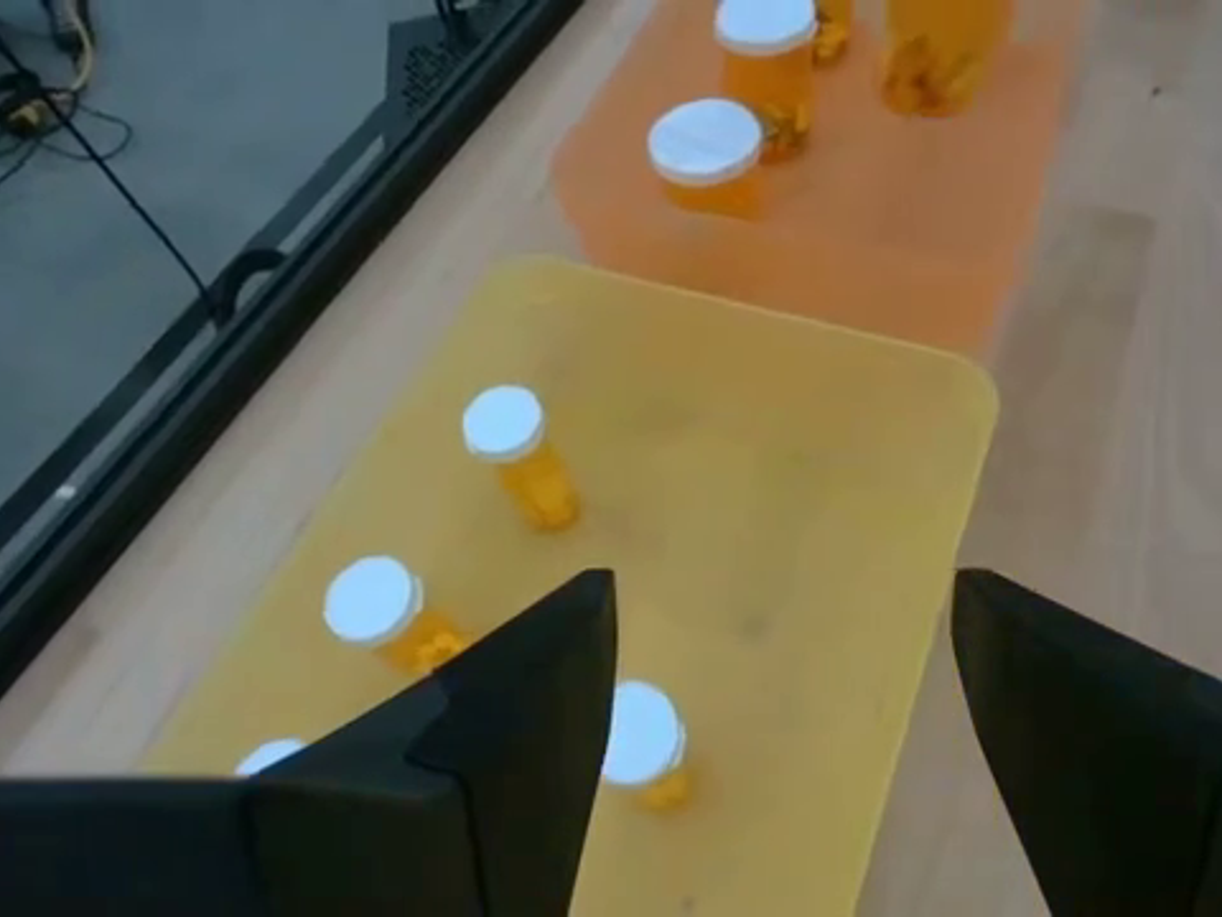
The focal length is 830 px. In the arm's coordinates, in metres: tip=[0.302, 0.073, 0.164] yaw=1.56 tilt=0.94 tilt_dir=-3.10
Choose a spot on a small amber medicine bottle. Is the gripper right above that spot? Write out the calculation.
Small amber medicine bottle: at (378, 615)
Going straight down, the gripper lands at: (794, 841)
Offset right in the image ≈ -0.117 m
Offset up in the image ≈ 0.052 m
Image right, in the arm's axes = (cos(yaw), sin(yaw)) = (cos(1.56), sin(1.56)) = (0.011, 1.000)
Image up, in the arm's axes = (-sin(yaw), cos(yaw)) = (-1.000, 0.011)
Move = offset right · image right + offset up · image up = -0.117 · (0.011, 1.000) + 0.052 · (-1.000, 0.011) = (-0.053, -0.116) m
Goal = tip + move = (0.302, 0.073) + (-0.053, -0.116) = (0.249, -0.043) m
Length of the move = √((-0.053)² + (-0.116)²) = 0.128 m
Lined up (within 0.02 m)? 0.128 ≥ 0.02, so no
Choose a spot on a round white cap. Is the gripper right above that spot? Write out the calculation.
Round white cap: at (703, 141)
Going straight down, the gripper lands at: (794, 841)
Offset right in the image ≈ -0.023 m
Offset up in the image ≈ 0.241 m
Image right, in the arm's axes = (cos(yaw), sin(yaw)) = (cos(1.56), sin(1.56)) = (0.011, 1.000)
Image up, in the arm's axes = (-sin(yaw), cos(yaw)) = (-1.000, 0.011)
Move = offset right · image right + offset up · image up = -0.023 · (0.011, 1.000) + 0.241 · (-1.000, 0.011) = (-0.241, -0.020) m
Goal = tip + move = (0.302, 0.073) + (-0.241, -0.020) = (0.061, 0.053) m
Length of the move = √((-0.241)² + (-0.020)²) = 0.242 m
Lined up (within 0.02 m)? 0.242 ≥ 0.02, so no
